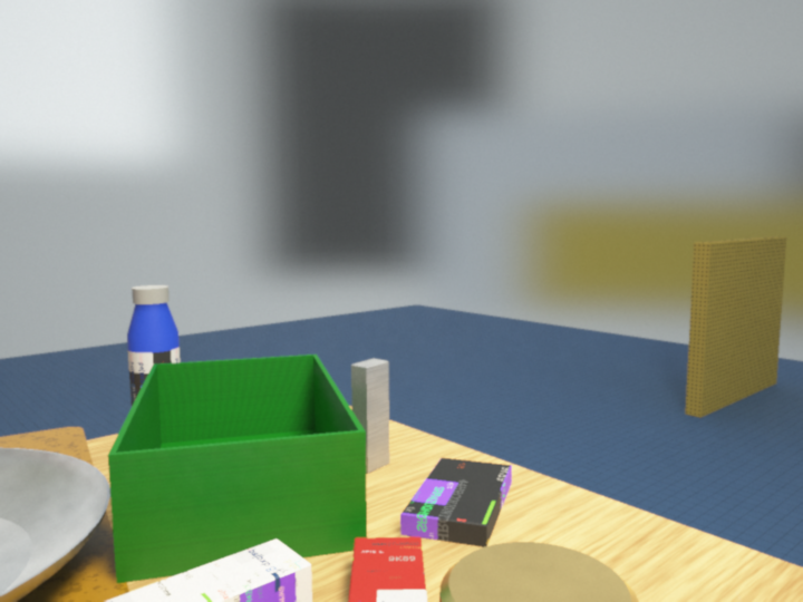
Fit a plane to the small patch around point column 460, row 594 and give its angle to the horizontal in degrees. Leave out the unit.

0

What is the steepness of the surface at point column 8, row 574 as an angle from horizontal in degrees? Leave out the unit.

0

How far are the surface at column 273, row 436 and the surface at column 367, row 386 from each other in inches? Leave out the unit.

5.2

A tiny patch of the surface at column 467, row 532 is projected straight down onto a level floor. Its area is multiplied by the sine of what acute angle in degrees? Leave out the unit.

0

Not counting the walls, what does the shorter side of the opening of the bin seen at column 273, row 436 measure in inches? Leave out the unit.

5.1

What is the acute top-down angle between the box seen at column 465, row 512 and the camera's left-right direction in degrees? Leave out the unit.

72

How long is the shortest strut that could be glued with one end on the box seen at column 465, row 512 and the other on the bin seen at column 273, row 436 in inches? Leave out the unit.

0.9

